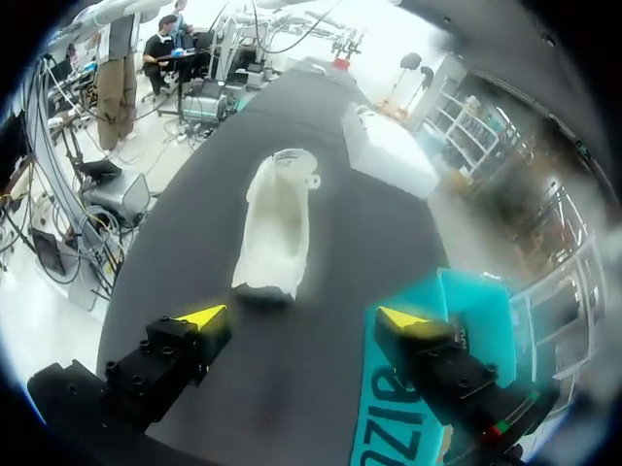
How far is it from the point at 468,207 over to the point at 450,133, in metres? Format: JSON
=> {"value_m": 1.57}
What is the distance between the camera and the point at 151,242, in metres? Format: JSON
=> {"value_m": 0.26}
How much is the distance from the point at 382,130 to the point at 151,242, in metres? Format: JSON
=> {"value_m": 0.70}
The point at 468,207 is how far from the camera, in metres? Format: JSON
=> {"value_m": 2.63}
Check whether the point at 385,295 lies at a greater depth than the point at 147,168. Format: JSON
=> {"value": false}
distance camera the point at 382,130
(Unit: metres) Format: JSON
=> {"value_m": 0.58}
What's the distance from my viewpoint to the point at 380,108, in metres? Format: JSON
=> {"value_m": 3.96}
